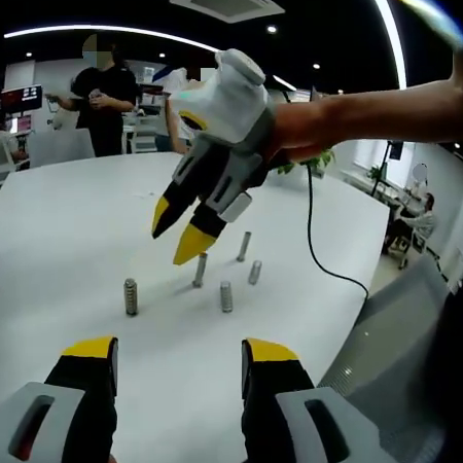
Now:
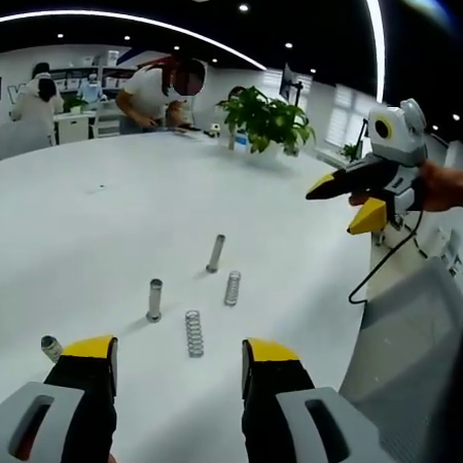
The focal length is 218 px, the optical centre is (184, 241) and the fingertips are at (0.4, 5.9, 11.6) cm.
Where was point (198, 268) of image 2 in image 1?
[229, 257]
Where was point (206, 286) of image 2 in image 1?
[234, 270]
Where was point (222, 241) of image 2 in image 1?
[249, 236]
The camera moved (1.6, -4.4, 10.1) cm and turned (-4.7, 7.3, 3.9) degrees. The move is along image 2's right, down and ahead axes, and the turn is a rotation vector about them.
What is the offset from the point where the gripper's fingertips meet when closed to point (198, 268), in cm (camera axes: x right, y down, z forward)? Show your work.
Match in image 1: (229, 257)
Lens distortion: small
With the camera's turn undone = (229, 257) rotated by (4.7, -7.3, -3.9) degrees = (201, 237)
Shift in y = 237 − 268 = -31 px
Pixels from centre = 237 − 241 = -4 px
Depth = (focal length × move down − pixels from centre × move ahead) ÷ shift = (218 × (-4.4) − (-4) × 10.1) ÷ (-31) = (-959.2 − (-40.4)) ÷ (-31) = -918.8 ÷ (-31) = 29.6 cm
Right of the camera = (x − centre x) × depth ÷ focal length = (198 − 184) × 29.6 ÷ 218 = 1.9 cm
Down from the camera = (y − centre y) × depth ÷ focal length = (268 − 241) × 29.6 ÷ 218 = 3.7 cm
From the fingertips = (right, down, depth) − fingertips = (1.9, 3.7, 29.6) − (0.4, 5.9, 11.6) = (1.5, -2.2, 18.0) cm
Would closing now pinch that exact spot? no
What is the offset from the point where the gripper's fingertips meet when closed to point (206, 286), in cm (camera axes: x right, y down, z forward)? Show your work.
Match in image 1: (234, 270)
Lens distortion: small
With the camera's turn undone = (234, 270) rotated by (4.7, -7.3, -3.9) degrees = (206, 249)
Shift in y = 249 − 286 = -37 px
Pixels from centre = 249 − 241 = 8 px
Depth = (focal length × move down − pixels from centre × move ahead) ÷ shift = (218 × (-4.4) − 8 × 10.1) ÷ (-37) = (-959.2 − 80.8) ÷ (-37) = -1040 ÷ (-37) = 28.1 cm
Right of the camera = (x − centre x) × depth ÷ focal length = (206 − 184) × 28.1 ÷ 218 = 2.8 cm
Down from the camera = (y − centre y) × depth ÷ focal length = (286 − 241) × 28.1 ÷ 218 = 5.8 cm
From the fingertips = (right, down, depth) − fingertips = (2.8, 5.8, 28.1) − (0.4, 5.9, 11.6) = (2.4, -0.1, 16.5) cm
Would closing now pinch that exact spot? no
